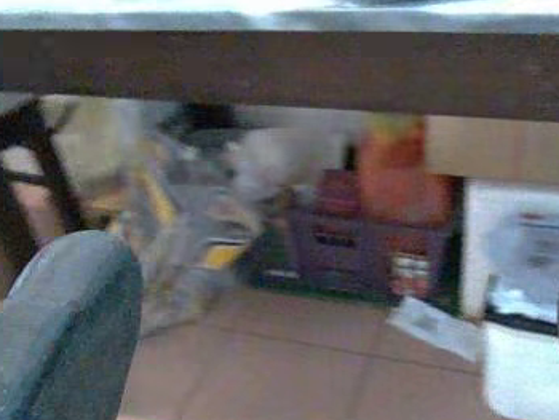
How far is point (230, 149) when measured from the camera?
119.7 centimetres

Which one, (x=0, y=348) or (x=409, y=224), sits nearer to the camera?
(x=0, y=348)

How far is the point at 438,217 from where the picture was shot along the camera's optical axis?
111.8cm

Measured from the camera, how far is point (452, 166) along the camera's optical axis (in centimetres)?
103.5

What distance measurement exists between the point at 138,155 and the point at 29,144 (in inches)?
9.95

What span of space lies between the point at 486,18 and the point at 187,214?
2.435ft

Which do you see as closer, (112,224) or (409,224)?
(409,224)

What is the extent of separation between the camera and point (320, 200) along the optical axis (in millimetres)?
1177

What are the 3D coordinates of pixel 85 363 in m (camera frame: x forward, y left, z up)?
(0.076, 0.022, -0.018)

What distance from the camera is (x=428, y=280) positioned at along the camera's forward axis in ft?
3.817

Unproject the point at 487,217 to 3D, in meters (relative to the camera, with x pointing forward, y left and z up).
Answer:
(1.026, -0.335, -0.012)

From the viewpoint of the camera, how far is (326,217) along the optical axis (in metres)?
1.175

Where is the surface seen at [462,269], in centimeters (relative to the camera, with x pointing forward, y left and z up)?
(112.1, -32.2, -10.3)

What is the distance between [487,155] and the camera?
3.287 feet

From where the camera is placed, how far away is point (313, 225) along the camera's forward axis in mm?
1195

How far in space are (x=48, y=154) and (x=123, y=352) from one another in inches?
48.78

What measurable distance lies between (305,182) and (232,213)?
6.10 inches

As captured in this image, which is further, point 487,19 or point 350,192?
point 350,192

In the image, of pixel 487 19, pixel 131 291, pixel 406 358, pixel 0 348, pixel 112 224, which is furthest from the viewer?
pixel 112 224

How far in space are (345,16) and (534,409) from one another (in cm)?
71.5

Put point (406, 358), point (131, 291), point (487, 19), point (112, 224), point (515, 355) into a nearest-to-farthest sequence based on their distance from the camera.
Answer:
1. point (131, 291)
2. point (487, 19)
3. point (515, 355)
4. point (406, 358)
5. point (112, 224)

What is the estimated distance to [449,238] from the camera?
1121 mm

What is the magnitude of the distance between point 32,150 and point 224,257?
0.429 m
